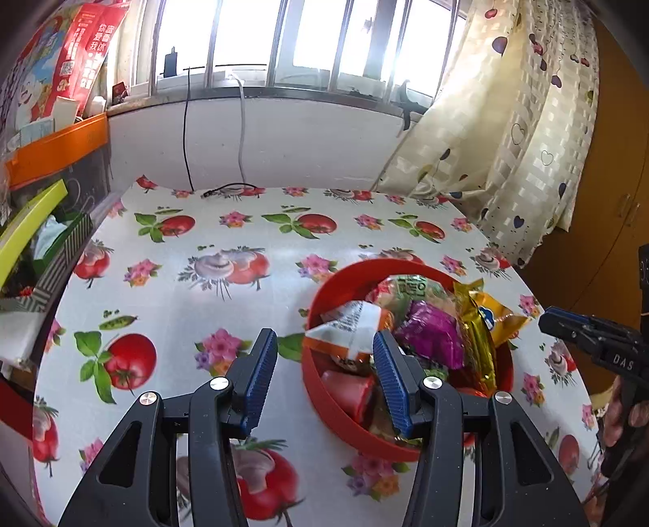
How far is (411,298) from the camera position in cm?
23.6

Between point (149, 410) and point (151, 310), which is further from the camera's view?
point (151, 310)

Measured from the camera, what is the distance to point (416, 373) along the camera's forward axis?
0.082 m

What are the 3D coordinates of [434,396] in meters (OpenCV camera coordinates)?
(0.036, 0.040, 0.068)

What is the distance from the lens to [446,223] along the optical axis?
1.728 ft

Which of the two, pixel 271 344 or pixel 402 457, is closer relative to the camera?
pixel 271 344

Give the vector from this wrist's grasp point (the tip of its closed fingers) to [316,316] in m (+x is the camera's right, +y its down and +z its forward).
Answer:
(-0.005, 0.004, 0.086)

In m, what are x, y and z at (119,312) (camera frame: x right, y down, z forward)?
(-0.241, 0.048, 0.220)

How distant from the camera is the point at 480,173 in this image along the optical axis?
0.514m

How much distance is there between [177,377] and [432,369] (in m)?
0.224

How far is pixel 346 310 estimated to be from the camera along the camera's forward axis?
0.197 meters

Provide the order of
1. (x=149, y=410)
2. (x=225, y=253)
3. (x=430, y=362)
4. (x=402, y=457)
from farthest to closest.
(x=225, y=253)
(x=430, y=362)
(x=402, y=457)
(x=149, y=410)

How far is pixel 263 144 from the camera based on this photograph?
50.4 centimetres

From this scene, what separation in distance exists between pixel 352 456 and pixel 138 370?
214 mm

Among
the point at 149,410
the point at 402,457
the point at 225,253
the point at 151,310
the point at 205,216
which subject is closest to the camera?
the point at 149,410

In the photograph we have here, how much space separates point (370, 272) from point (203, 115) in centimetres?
49.0

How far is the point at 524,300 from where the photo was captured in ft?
1.151

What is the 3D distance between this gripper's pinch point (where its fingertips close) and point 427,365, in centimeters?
11.0

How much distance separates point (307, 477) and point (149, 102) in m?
0.701

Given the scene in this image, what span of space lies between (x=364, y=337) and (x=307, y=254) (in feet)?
0.649

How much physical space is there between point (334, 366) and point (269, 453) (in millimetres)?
92

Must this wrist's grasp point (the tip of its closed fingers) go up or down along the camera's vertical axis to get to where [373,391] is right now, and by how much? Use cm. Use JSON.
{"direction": "down", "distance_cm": 5.6}

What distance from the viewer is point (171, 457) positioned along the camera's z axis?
0.167ft

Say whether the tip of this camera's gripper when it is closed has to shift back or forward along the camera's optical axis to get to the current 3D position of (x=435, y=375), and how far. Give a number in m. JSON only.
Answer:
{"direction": "forward", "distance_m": 0.038}

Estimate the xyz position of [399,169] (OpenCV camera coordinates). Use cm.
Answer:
(19.3, -25.8, 56.9)

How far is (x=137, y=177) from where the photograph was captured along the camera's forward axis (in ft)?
1.512

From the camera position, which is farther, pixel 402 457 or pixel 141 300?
pixel 141 300
